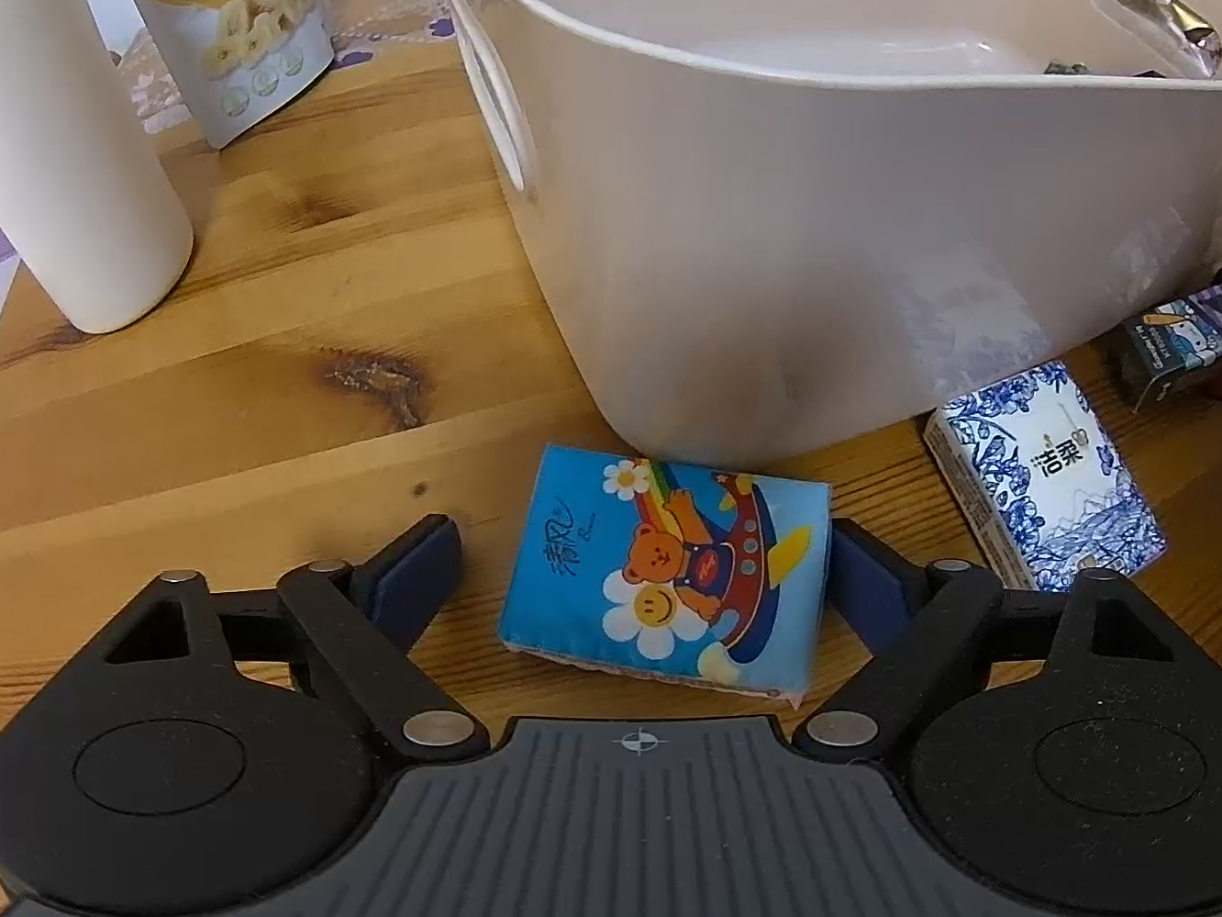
Operator: Suppose a pointer is wrongly resting on the white bottle at (64, 226) instead of the blue tissue pack at (691, 574). To fix it, should it slide left or right in the picture?
Robot: right
Operator: Suppose a straight sweep across the picture passes the white bottle at (64, 226) and then the blue tissue pack at (691, 574). Does it end on the left or right side?
Robot: right
